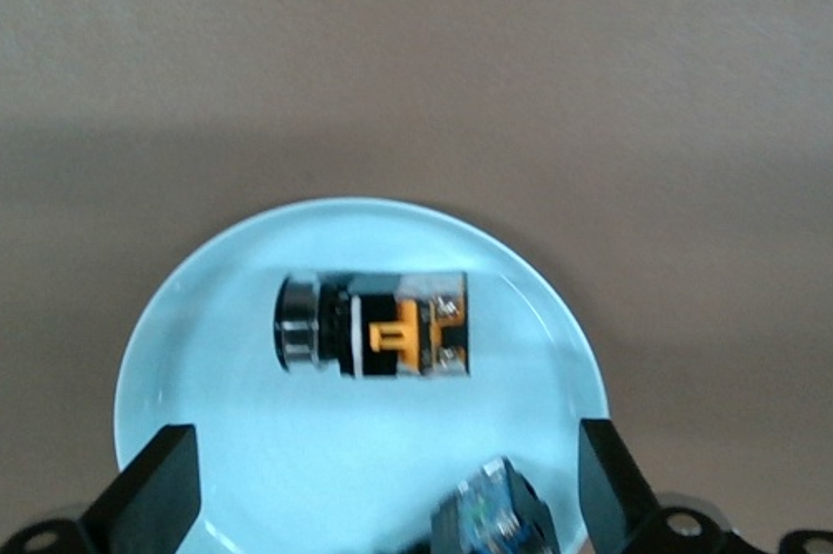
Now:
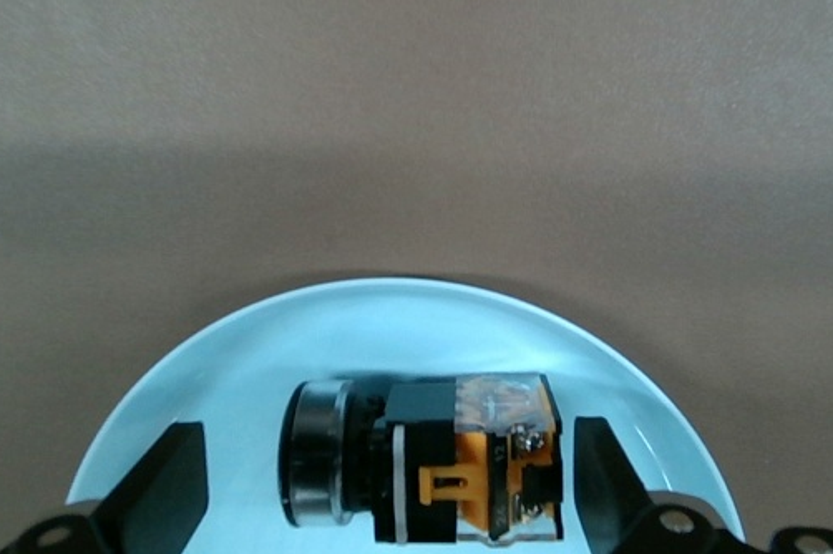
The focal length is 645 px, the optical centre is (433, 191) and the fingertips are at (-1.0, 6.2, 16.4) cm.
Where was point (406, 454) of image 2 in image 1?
[361, 315]
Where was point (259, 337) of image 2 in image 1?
[256, 244]
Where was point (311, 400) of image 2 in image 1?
[296, 286]
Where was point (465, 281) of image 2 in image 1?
[408, 201]
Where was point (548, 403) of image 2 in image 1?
[464, 286]
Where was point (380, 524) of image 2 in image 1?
[343, 363]
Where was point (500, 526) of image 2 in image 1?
[425, 363]
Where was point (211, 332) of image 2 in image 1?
[223, 238]
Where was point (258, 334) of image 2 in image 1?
[255, 242]
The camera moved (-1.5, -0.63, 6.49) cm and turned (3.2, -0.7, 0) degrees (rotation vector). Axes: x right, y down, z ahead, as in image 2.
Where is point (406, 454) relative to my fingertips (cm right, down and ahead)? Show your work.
Match in image 1: (361, 315)
Lens distortion: small
Corrected for the turn = (361, 315) rotated by (-3.2, 0.7, 0) degrees = (368, 353)
Parallax in y = 353 - 454 = -101 px
Pixels from centre = 353 - 191 = 162 px
Depth = (focal length * move down - pixels from centre * move ahead) / parallax = (645 * (-0.63) - 162 * 6.49) / (-101) = (-406.35 - 1051.38) / (-101) = -1457.73 / (-101) = 14.4 cm
Right of the camera = (x - centre x) * depth / focal length = (406 - 433) * 14.4 / 645 = -0.6 cm
Down from the camera = (y - centre y) * depth / focal length = (454 - 191) * 14.4 / 645 = 5.9 cm
Offset = (right, down, depth) - fingertips = (-0.6, 5.9, 14.4) - (-1.0, 6.2, 16.4) = (0.4, -0.3, -2.0) cm
Between the fingers? yes
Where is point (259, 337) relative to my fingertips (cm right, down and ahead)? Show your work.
Match in image 1: (256, 244)
Lens distortion: small
Corrected for the turn = (256, 244) rotated by (-3.2, 0.7, 0) degrees = (263, 280)
Parallax in y = 280 - 337 = -57 px
Pixels from centre = 280 - 191 = 89 px
Depth = (focal length * move down - pixels from centre * move ahead) / parallax = (645 * (-0.63) - 89 * 6.49) / (-57) = (-406.35 - 577.61) / (-57) = -983.96 / (-57) = 17.3 cm
Right of the camera = (x - centre x) * depth / focal length = (259 - 433) * 17.3 / 645 = -4.7 cm
Down from the camera = (y - centre y) * depth / focal length = (337 - 191) * 17.3 / 645 = 3.9 cm
Offset = (right, down, depth) - fingertips = (-4.7, 3.9, 17.3) - (-1.0, 6.2, 16.4) = (-3.7, -2.3, 0.9) cm
Between the fingers? no
